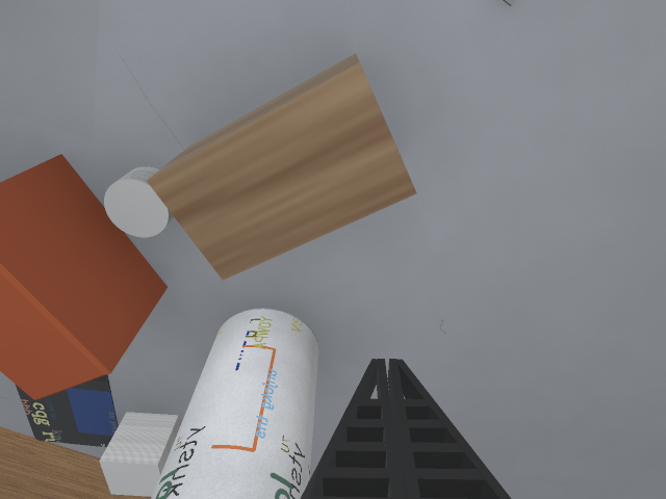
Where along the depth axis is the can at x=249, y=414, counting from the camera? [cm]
14.3 cm
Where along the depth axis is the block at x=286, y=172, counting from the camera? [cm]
12.4 cm
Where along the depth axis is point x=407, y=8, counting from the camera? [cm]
13.7 cm
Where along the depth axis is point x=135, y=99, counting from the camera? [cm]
15.3 cm
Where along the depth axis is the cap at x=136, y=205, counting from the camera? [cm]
15.8 cm
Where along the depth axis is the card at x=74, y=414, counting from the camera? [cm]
24.3 cm
